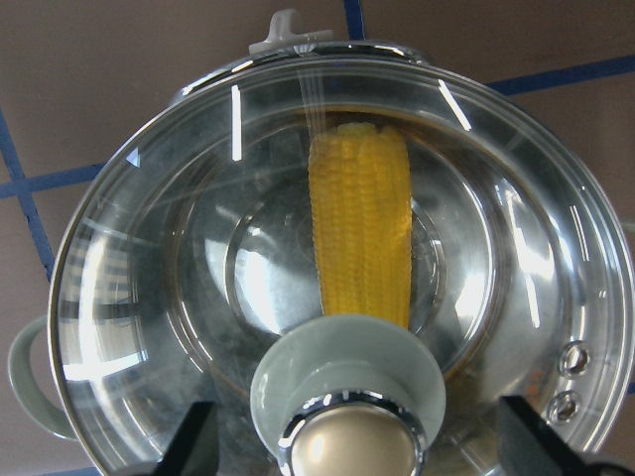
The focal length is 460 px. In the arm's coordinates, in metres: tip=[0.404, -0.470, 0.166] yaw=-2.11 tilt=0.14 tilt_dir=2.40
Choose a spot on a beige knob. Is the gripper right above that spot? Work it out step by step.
Beige knob: pixel (358, 438)
Where the gripper would land: (354, 407)
Gap right in the image ≈ 0.000 m
Gap up in the image ≈ 0.004 m
Image right, in the arm's axes = (cos(yaw), sin(yaw)) = (cos(-2.11), sin(-2.11)) = (-0.513, -0.858)
Image up, in the arm's axes = (-sin(yaw), cos(yaw)) = (0.858, -0.513)
Move = gap right * image right + gap up * image up = 0.000 * (-0.513, -0.858) + 0.004 * (0.858, -0.513) = (0.003, -0.002) m
Target = tip + move = (0.404, -0.470) + (0.003, -0.002) = (0.407, -0.472) m
Distance to move = sqrt(0.003^2 + (-0.002)^2) = 0.004 m
Lined up (within 0.02 m)? 0.004 < 0.02, so yes
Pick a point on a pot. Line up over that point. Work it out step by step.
Pot: pixel (186, 272)
Where the gripper would land: (354, 407)
Gap right in the image ≈ -0.089 m
Gap up in the image ≈ 0.018 m
Image right, in the arm's axes = (cos(yaw), sin(yaw)) = (cos(-2.11), sin(-2.11)) = (-0.513, -0.858)
Image up, in the arm's axes = (-sin(yaw), cos(yaw)) = (0.858, -0.513)
Move = gap right * image right + gap up * image up = -0.089 * (-0.513, -0.858) + 0.018 * (0.858, -0.513) = (0.061, 0.067) m
Target = tip + move = (0.404, -0.470) + (0.061, 0.067) = (0.465, -0.403) m
Distance to move = sqrt(0.061^2 + 0.067^2) = 0.091 m
Lined up already (within 0.02 m)? 0.091 >= 0.02, so no
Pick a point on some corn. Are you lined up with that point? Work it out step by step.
Corn: pixel (360, 188)
Where the gripper would land: (354, 407)
Gap right in the image ≈ 0.005 m
Gap up in the image ≈ 0.067 m
Image right, in the arm's axes = (cos(yaw), sin(yaw)) = (cos(-2.11), sin(-2.11)) = (-0.513, -0.858)
Image up, in the arm's axes = (-sin(yaw), cos(yaw)) = (0.858, -0.513)
Move = gap right * image right + gap up * image up = 0.005 * (-0.513, -0.858) + 0.067 * (0.858, -0.513) = (0.055, -0.039) m
Target = tip + move = (0.404, -0.470) + (0.055, -0.039) = (0.459, -0.509) m
Distance to move = sqrt(0.055^2 + (-0.039)^2) = 0.067 m
Lined up (within 0.02 m)? 0.067 >= 0.02, so no
